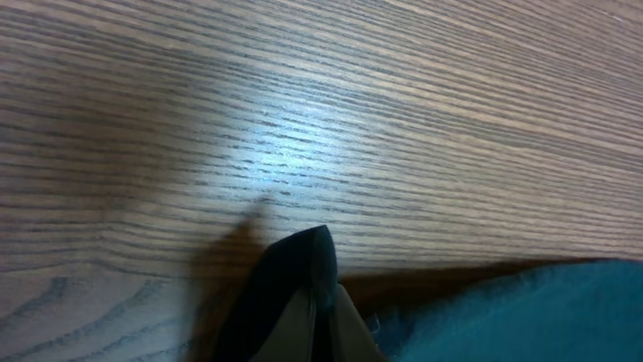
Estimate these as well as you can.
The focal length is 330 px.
Of the spot at pixel (331, 217) and the spot at pixel (165, 171), the one nearer the lens is the spot at pixel (165, 171).
Of the spot at pixel (599, 58) and the spot at pixel (383, 94), the one nearer the lens is the spot at pixel (383, 94).
Of the spot at pixel (207, 107) and the spot at pixel (582, 244), the one nearer the lens is the spot at pixel (207, 107).
Between the spot at pixel (582, 244) and the spot at pixel (599, 58), the distance is 0.117 meters.
A string stretched from the spot at pixel (207, 107) to the spot at pixel (81, 101) would measure 0.043 meters.
By my estimate, the spot at pixel (81, 101) is 0.116 meters from the camera.
distance from the spot at pixel (383, 94) to the spot at pixel (331, 217) is roughly 0.063 meters
